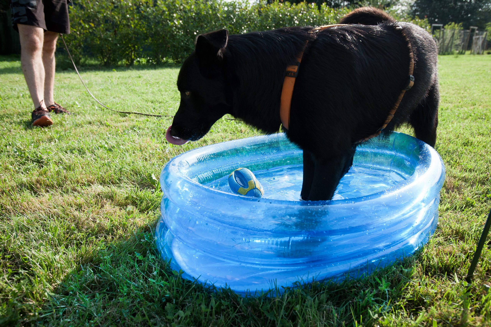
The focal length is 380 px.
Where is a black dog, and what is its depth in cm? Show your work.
Pixel: (320, 89)
Endpoints: (181, 93), (436, 84)
Size in the image = √((436 − 181)² + (93 − 84)²) = 255 px
Physical size ≈ 81.6 cm
Depth = focal length × physical size ÷ size in the image = 380 × 81.6 ÷ 255 = 121.6 cm
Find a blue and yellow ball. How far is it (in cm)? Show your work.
Pixel: (245, 183)
Endpoints: (230, 174), (262, 194)
Size in the image = √((262 − 230)² + (194 − 174)²) = 38 px
Physical size ≈ 14.6 cm
Depth = focal length × physical size ÷ size in the image = 380 × 14.6 ÷ 38 = 146.0 cm
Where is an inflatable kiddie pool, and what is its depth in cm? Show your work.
Pixel: (291, 222)
Endpoints: (158, 226), (439, 197)
Size in the image = √((439 − 158)² + (226 − 197)²) = 282 px
Physical size ≈ 79.9 cm
Depth = focal length × physical size ÷ size in the image = 380 × 79.9 ÷ 282 = 107.7 cm
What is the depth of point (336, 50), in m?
1.158
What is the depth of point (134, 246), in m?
1.167
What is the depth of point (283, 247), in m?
1.014
